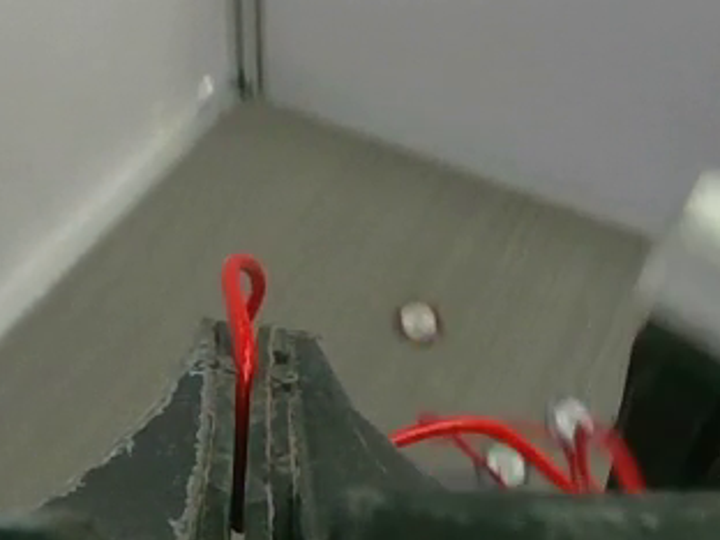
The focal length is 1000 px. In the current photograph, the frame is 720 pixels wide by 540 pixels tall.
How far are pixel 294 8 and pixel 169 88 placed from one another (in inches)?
5.80

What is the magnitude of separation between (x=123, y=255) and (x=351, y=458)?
772 mm

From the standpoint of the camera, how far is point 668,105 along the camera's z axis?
0.85m

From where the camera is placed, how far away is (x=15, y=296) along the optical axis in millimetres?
795

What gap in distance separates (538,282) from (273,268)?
220 millimetres

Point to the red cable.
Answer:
[241, 289]

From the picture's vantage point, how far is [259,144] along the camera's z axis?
3.111ft

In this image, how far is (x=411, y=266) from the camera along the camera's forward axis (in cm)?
84.6

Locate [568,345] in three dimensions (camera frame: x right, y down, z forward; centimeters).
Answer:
(16.1, 5.7, 79.8)

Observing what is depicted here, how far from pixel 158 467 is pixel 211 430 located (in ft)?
0.04

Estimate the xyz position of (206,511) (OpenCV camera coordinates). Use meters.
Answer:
(-0.012, 0.019, 0.079)

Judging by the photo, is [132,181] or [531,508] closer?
[531,508]

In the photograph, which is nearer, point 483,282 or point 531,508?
point 531,508

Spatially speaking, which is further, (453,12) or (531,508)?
(453,12)

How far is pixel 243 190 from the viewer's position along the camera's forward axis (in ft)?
2.96

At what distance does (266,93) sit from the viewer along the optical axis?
3.390 ft

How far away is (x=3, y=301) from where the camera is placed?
78.8 cm

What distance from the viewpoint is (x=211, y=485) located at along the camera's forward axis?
0.279 feet
